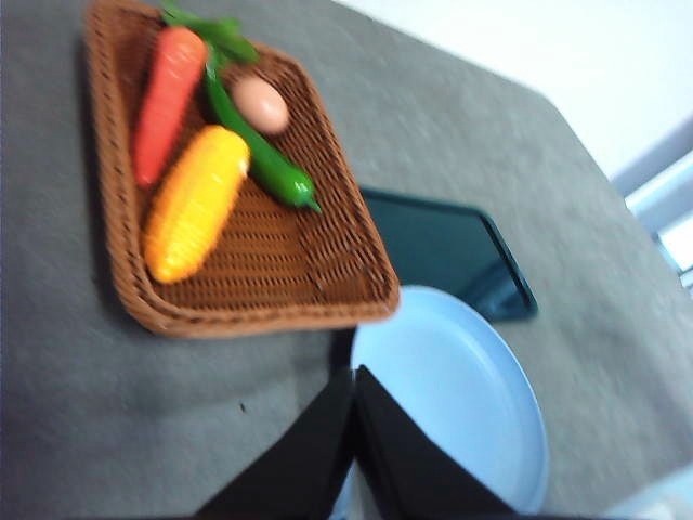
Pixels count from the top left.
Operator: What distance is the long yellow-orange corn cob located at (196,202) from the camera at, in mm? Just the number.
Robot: 321
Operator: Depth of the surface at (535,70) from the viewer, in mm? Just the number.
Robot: 1081
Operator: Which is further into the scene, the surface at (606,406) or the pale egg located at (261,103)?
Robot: surface at (606,406)
